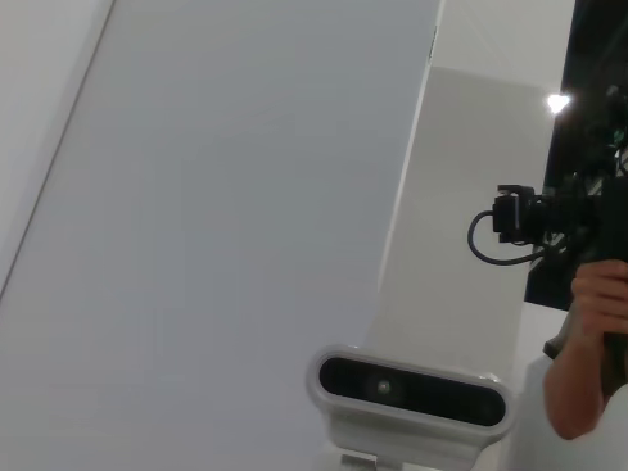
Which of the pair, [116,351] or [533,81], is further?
[533,81]

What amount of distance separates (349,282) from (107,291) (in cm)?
23.9

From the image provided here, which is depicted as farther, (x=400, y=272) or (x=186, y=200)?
(x=400, y=272)

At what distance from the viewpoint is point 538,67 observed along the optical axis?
1947mm

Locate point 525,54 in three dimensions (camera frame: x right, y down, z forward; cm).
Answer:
(52.4, -45.0, 195.9)

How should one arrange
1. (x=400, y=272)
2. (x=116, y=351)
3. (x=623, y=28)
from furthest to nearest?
(x=623, y=28), (x=400, y=272), (x=116, y=351)

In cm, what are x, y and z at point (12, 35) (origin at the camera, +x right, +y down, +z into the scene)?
(-27.2, -18.1, 69.8)

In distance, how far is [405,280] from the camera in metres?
1.79

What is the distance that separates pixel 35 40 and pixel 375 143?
0.35m

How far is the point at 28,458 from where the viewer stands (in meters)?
0.72

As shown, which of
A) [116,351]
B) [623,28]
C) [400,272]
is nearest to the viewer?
[116,351]

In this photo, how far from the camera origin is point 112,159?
813mm

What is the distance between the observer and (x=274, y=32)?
0.86 metres

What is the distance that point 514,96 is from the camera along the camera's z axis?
192.5cm

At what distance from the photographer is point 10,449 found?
725mm

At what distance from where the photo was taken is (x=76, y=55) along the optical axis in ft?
2.69

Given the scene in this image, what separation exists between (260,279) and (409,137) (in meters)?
0.21

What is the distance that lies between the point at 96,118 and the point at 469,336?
1.14 metres

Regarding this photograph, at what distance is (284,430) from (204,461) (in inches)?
3.04

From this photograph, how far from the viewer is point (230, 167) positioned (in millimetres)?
808

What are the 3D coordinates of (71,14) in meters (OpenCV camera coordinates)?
(-0.249, -0.227, 0.794)

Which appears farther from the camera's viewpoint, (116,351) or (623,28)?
(623,28)

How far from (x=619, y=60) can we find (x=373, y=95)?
14.273 feet
